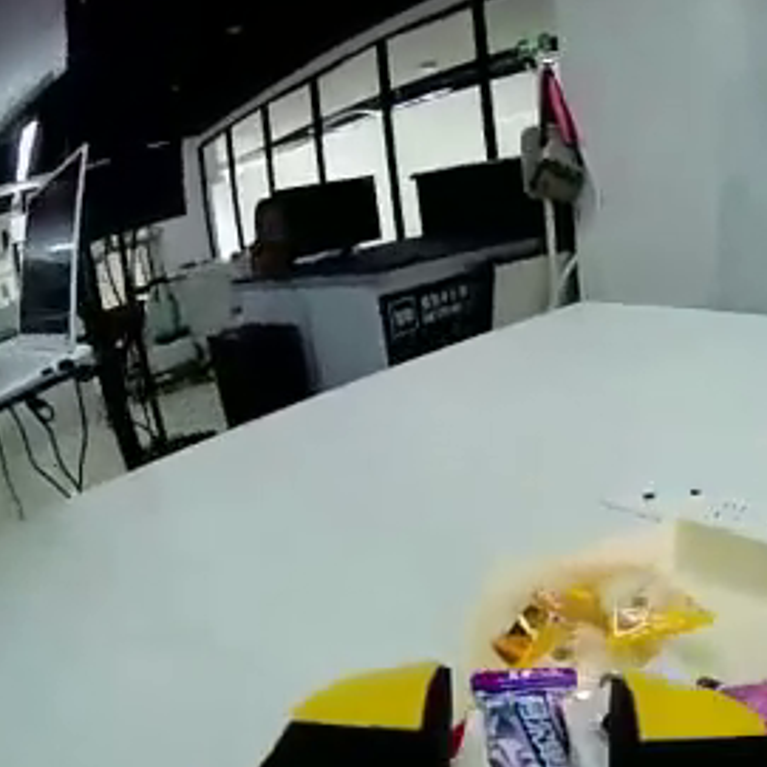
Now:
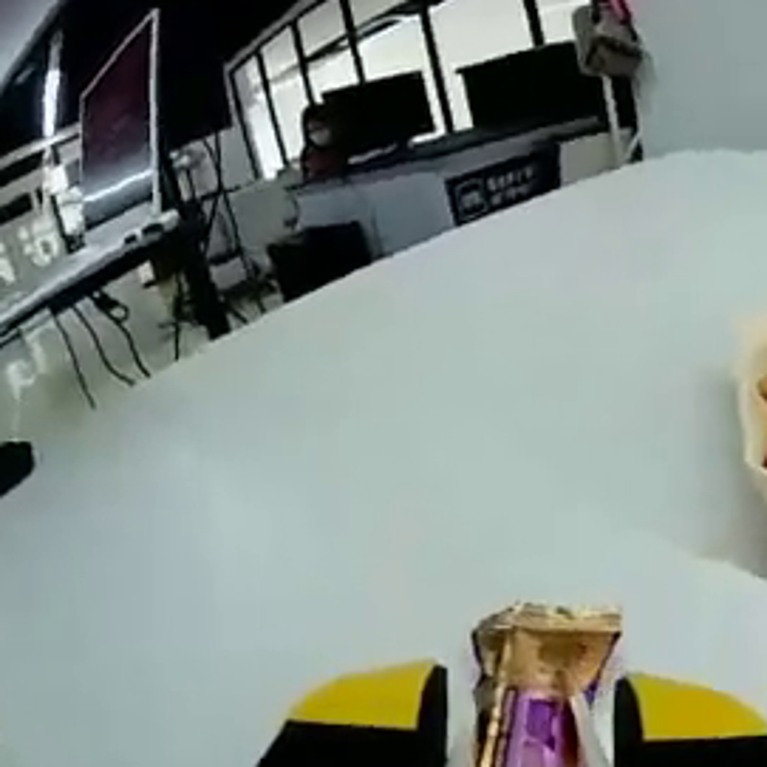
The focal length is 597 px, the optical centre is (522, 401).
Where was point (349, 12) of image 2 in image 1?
[317, 102]
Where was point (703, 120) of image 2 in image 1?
[639, 251]
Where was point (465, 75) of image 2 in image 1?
[419, 181]
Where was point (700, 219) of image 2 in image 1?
[561, 404]
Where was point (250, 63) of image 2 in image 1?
[219, 141]
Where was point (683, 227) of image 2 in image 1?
[541, 414]
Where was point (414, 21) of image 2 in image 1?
[378, 118]
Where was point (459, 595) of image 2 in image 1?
out of view
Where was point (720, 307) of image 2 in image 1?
[527, 525]
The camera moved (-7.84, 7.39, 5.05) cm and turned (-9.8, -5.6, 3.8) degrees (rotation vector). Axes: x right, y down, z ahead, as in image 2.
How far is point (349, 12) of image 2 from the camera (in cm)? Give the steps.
Match in image 1: (317, 102)
Lens distortion: too large to triangulate
Estimated depth ≈ 386.2 cm
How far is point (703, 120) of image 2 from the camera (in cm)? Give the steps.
Match in image 1: (639, 251)
Lens distortion: too large to triangulate
Estimated depth ≈ 217.9 cm
